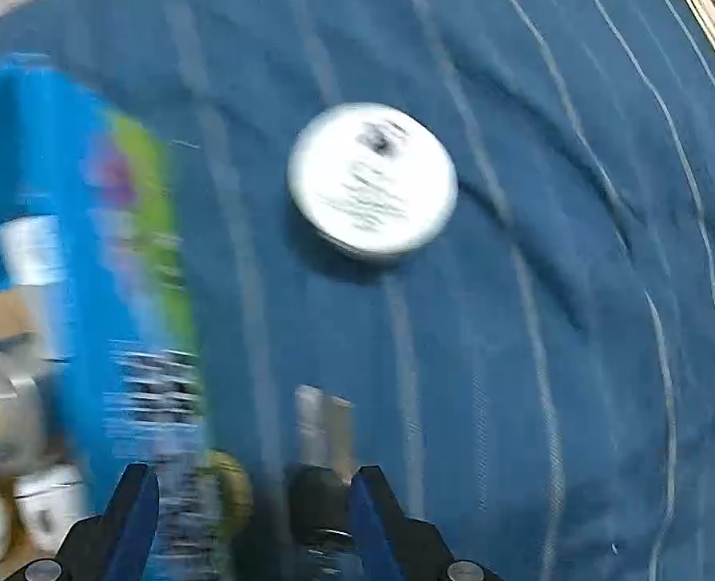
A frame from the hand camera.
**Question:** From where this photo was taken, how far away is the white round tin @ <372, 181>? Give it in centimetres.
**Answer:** 21.0 centimetres

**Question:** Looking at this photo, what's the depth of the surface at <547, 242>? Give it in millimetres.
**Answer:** 225 millimetres

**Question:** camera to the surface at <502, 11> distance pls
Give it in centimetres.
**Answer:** 24.5 centimetres

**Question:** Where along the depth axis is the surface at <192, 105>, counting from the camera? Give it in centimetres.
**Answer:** 24.0 centimetres

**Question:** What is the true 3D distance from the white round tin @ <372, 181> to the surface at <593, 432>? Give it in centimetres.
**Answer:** 15.4 centimetres

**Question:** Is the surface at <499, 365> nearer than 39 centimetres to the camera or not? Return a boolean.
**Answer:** true

